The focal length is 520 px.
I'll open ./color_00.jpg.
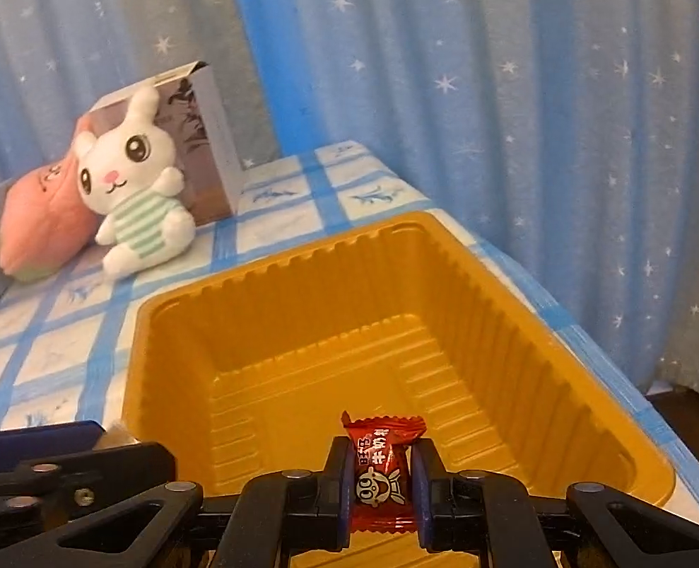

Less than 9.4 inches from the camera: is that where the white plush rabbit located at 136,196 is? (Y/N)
N
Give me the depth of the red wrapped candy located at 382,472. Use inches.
5.0 inches
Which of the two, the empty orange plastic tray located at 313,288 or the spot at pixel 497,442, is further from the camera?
The empty orange plastic tray located at 313,288
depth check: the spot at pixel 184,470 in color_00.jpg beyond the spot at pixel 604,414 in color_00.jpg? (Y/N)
Y
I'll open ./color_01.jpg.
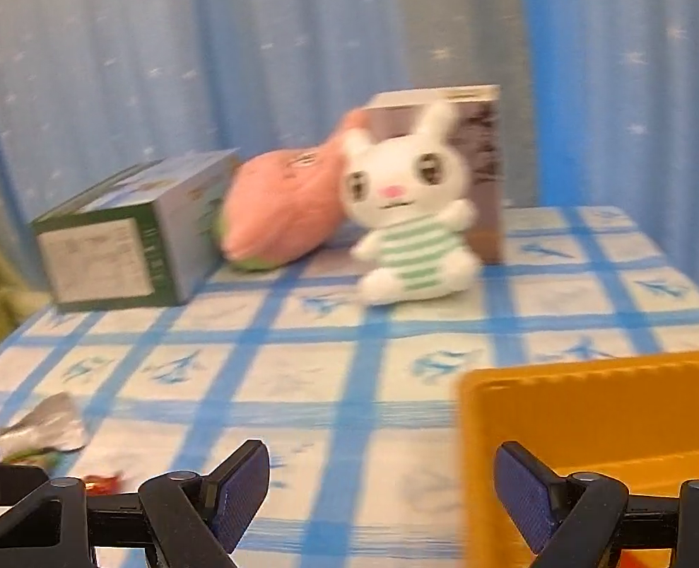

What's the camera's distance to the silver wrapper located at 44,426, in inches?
15.2 inches
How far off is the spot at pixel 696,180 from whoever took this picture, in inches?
24.0 inches
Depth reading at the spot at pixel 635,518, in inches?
3.0 inches
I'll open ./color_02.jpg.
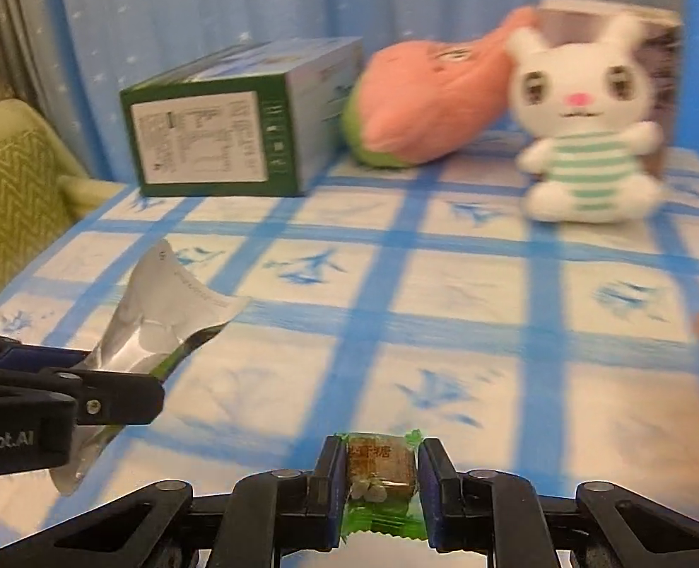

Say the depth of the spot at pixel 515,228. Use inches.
17.0 inches
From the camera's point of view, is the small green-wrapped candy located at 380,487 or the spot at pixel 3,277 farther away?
The spot at pixel 3,277
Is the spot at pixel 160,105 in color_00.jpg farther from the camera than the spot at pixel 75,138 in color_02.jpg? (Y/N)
N
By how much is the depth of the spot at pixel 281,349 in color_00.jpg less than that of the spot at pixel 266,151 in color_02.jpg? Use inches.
5.0 inches
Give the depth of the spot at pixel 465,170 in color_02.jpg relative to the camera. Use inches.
21.3 inches
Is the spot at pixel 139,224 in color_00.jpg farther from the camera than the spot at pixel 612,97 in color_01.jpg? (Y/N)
N
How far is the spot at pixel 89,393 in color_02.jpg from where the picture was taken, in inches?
6.0 inches
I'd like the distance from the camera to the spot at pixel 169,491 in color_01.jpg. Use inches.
3.4 inches
